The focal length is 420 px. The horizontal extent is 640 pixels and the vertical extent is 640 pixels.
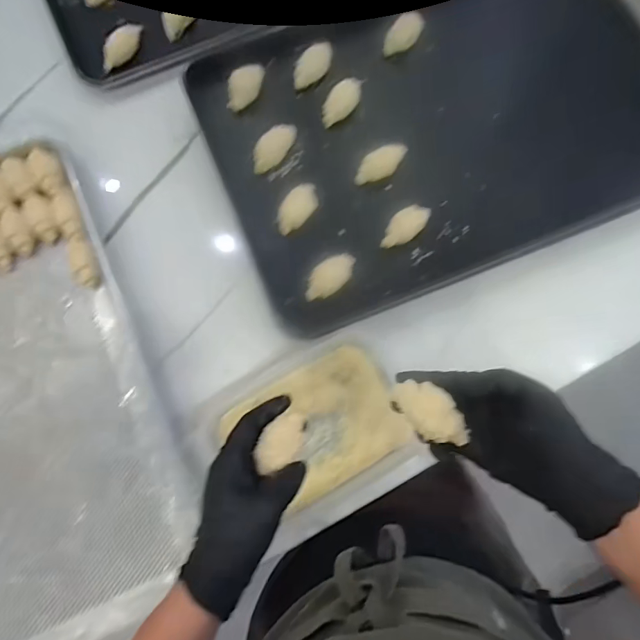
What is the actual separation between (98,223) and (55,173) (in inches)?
3.63

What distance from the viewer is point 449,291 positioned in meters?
0.54

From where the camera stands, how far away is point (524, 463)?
1.054 feet

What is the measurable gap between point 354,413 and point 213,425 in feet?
0.53

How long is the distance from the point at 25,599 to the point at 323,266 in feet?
1.61

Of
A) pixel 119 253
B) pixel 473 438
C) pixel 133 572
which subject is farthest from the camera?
pixel 119 253

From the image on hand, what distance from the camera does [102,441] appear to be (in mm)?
487

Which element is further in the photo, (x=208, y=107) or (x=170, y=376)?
(x=208, y=107)

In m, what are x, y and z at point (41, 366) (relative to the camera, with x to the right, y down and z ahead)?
(-0.338, 0.056, 0.509)

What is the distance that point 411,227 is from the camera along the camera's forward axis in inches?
19.97

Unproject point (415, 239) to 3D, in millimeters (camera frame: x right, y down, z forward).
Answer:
(119, -100, 522)

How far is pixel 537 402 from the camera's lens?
0.30 meters

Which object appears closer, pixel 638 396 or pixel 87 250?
pixel 87 250

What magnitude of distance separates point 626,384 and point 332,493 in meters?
1.27

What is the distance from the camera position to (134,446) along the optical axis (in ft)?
1.60

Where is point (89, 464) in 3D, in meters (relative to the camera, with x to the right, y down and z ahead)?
(-0.265, 0.166, 0.482)

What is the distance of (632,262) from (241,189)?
0.51 meters

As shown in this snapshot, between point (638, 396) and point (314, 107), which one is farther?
point (638, 396)

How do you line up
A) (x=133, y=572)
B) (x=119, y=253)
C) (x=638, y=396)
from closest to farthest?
1. (x=133, y=572)
2. (x=119, y=253)
3. (x=638, y=396)

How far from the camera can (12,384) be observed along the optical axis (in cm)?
50.2

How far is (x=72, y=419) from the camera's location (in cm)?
48.8

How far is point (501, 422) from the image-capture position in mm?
329

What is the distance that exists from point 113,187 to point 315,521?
48.4 centimetres
